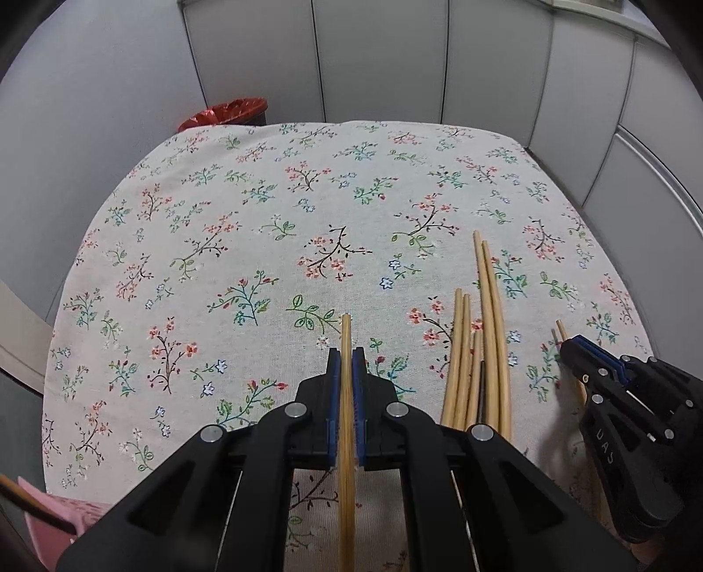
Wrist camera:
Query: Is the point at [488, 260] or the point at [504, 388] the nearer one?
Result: the point at [504, 388]
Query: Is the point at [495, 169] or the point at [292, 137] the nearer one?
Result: the point at [495, 169]
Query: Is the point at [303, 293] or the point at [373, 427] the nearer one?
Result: the point at [373, 427]
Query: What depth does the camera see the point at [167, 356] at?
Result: 6.5 inches
